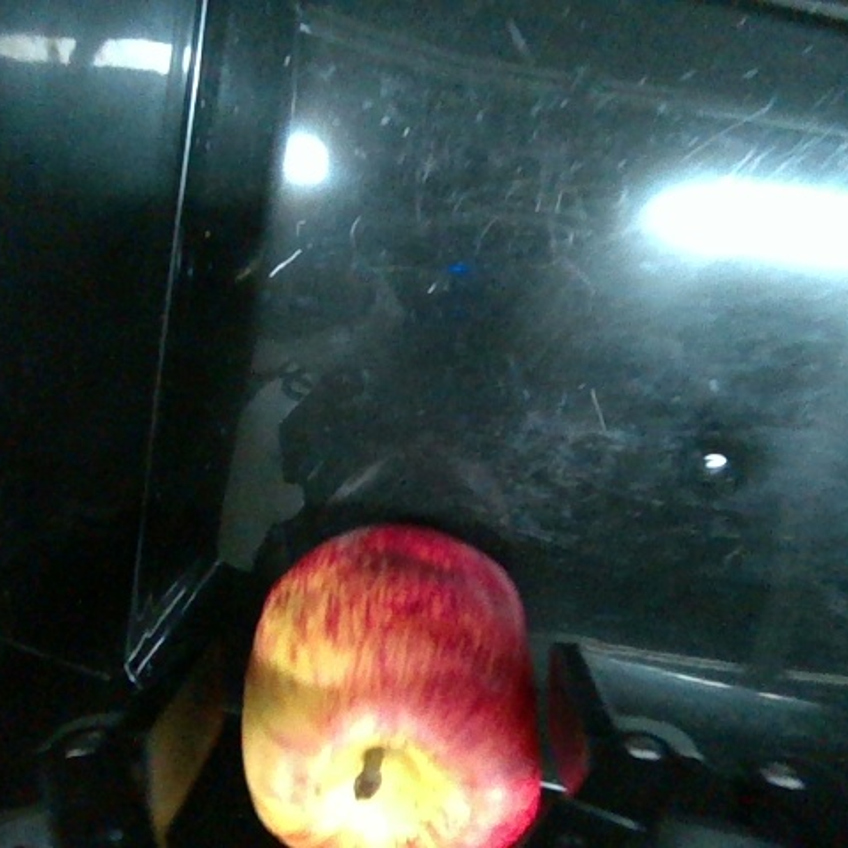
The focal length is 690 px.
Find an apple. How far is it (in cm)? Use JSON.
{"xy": [389, 686], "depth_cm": 12.8}
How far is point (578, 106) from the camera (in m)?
0.159
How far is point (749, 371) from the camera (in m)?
0.172
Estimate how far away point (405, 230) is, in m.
0.170
